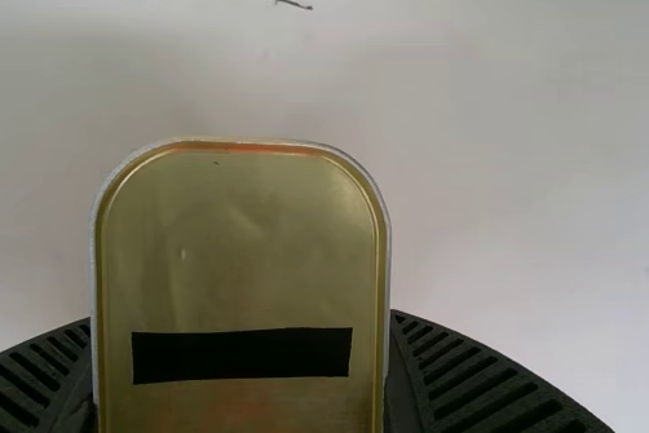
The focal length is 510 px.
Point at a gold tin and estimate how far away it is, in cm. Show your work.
Pixel: (239, 264)
Edges: (95, 369), (387, 369)
Size in pixels = 387 - 95 = 292 px
True size: about 5.7 cm
Distance from the camera = focal length * true size / size in pixels = 510 * 5.7 / 292 = 10.0 cm
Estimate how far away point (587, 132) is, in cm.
19.7
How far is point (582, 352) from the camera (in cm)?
20.4
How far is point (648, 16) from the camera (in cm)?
19.7
